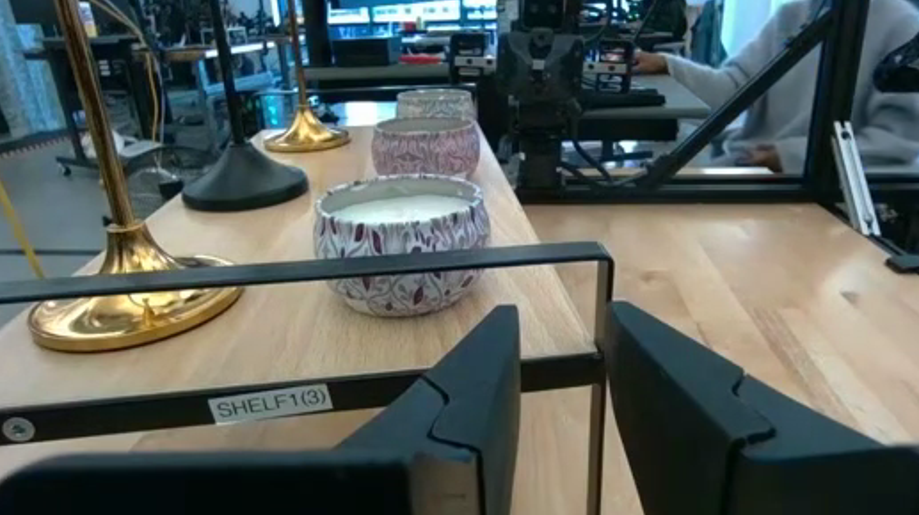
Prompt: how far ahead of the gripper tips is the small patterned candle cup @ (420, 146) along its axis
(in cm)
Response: It's 20.9 cm.

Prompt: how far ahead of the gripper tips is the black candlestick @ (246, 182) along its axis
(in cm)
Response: It's 20.4 cm.

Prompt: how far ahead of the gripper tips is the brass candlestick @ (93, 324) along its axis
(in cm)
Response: It's 6.0 cm.

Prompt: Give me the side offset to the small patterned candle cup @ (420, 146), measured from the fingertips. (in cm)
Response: 5.5 cm to the left.

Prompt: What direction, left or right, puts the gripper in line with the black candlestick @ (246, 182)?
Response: Easy: left.

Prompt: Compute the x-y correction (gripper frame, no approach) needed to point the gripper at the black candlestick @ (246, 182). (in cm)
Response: The alignment correction needed for the black candlestick @ (246, 182) in the tool frame is 15.0 cm to the left and 3.0 cm down.

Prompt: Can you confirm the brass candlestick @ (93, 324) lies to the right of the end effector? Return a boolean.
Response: False

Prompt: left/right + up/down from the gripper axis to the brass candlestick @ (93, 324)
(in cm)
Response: Shift 13.9 cm to the left and 3.6 cm down.

